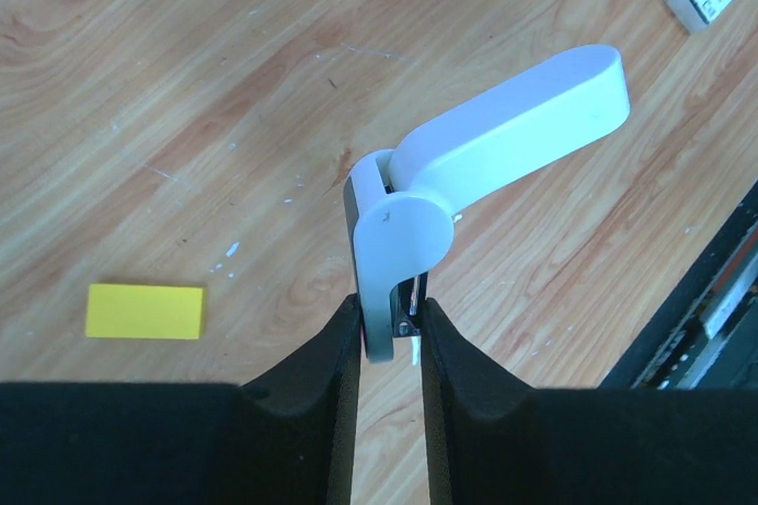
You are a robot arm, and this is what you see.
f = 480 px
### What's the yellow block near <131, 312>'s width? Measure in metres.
0.024 metres

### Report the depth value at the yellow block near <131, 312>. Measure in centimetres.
22.0 centimetres

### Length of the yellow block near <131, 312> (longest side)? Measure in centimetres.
5.1 centimetres

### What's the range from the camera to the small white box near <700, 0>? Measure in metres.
0.310 metres

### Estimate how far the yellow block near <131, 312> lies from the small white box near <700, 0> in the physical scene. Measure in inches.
15.3 inches

